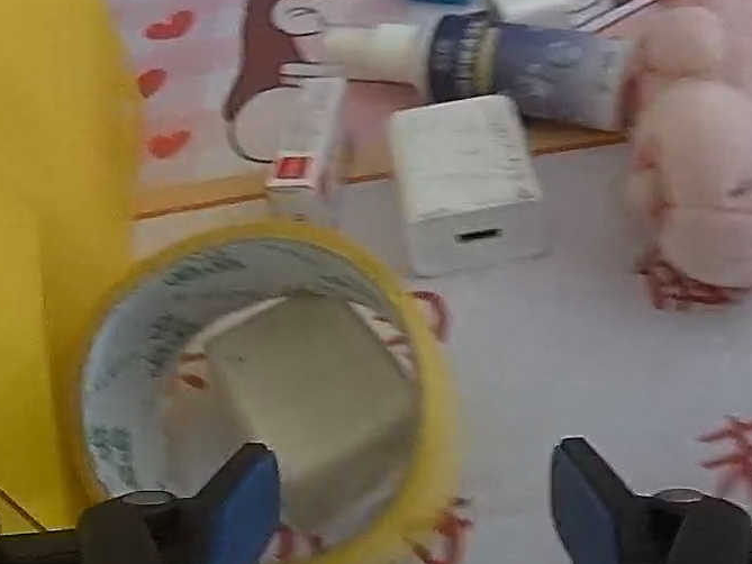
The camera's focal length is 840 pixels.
Prompt: As the camera sees it, on which side, right or left, is the spray bottle at column 508, row 67 free to be touched without a sideways swipe also catching the yellow tape roll?
Response: right

Prompt: To centre the spray bottle at column 508, row 67, which direction would be counterproductive to pan, left or right?
Response: left

Prompt: Sweeping a sheet leftward across the whole view, which ends up covered last: the white charger or the yellow tape roll?
Response: the yellow tape roll

Prompt: To crop the spray bottle at column 508, row 67 out of the photo while keeping the white charger, which edge should you trim from: bottom or top?
Response: top

